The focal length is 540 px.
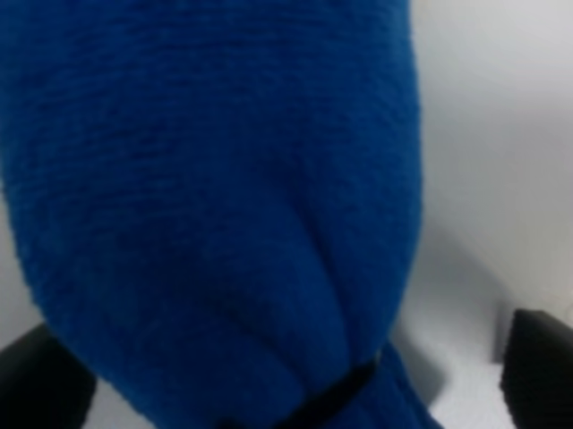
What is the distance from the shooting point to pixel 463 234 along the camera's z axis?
12.4 cm

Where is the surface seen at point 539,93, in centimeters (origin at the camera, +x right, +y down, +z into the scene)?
(5.6, -2.7, 11.9)

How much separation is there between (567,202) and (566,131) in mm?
16

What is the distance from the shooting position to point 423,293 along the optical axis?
0.127 m

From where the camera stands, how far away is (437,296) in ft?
0.415

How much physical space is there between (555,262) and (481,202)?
0.023 meters

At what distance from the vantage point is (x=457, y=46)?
0.118 metres

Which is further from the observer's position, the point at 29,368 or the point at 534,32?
the point at 534,32

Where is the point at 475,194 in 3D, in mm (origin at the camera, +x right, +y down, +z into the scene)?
(43, -5, 122)

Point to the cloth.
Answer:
(215, 179)

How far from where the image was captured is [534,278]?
126mm

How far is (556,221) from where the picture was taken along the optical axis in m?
0.124

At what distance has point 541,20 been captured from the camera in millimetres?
117

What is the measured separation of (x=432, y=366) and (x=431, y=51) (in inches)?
2.88

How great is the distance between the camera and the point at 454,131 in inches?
4.74

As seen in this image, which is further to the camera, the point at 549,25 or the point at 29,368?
the point at 549,25

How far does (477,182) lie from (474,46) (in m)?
0.030
